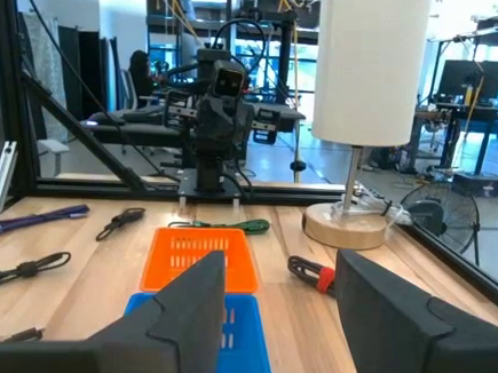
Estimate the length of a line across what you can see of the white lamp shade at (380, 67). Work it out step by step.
Actual size ≈ 14.6 cm
Edge pixels: (317, 63), (419, 71)
Size in the image = √((419 - 317)² + (71 - 63)²) = 102 px
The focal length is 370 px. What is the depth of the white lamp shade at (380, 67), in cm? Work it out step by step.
Depth = focal length × actual size / size in the image = 370 × 14.6 / 102 = 53.0 cm
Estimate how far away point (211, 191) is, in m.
0.762
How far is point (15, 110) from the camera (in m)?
0.667
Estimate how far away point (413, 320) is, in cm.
6.6
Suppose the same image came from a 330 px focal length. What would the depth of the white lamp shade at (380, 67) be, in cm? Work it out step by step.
Depth = focal length × actual size / size in the image = 330 × 14.6 / 102 = 47.2 cm
